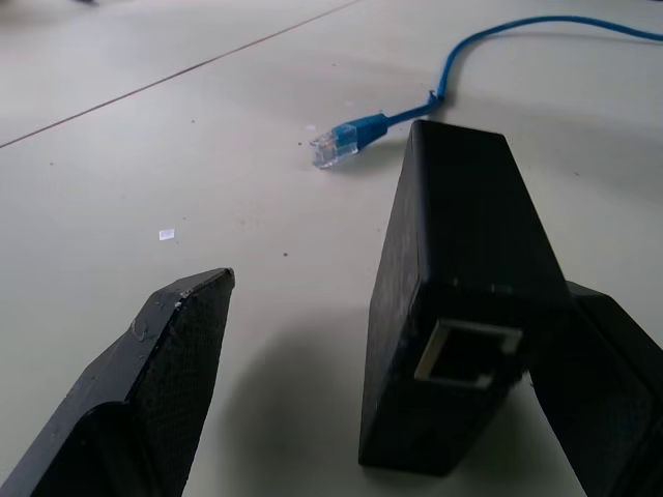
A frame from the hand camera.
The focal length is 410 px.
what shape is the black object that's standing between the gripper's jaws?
it's a rectangular block with flat sides.

Report the depth value at the small black box near column 456, row 281. Give it in centimeters. Just the number.
5.3

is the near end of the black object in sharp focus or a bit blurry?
a bit blurry

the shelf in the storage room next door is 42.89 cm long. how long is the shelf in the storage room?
the shelf in the storage room is 42.89 cm long.

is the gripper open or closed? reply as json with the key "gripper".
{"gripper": "open"}

